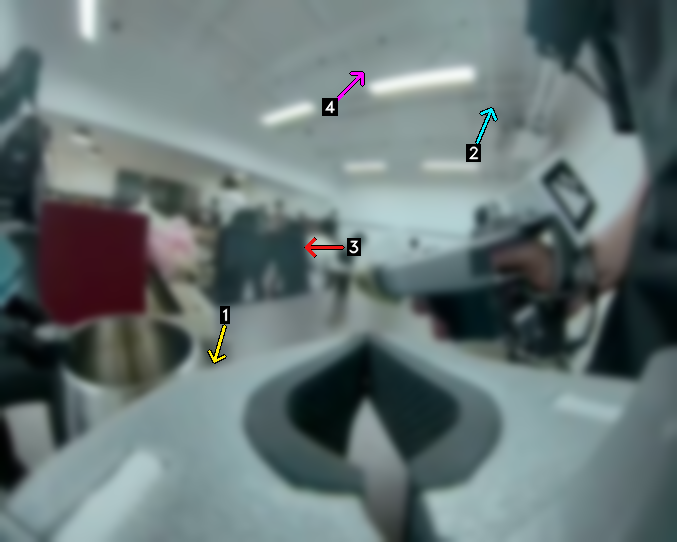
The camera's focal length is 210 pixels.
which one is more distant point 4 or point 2 Point 4.
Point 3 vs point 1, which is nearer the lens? Point 1.
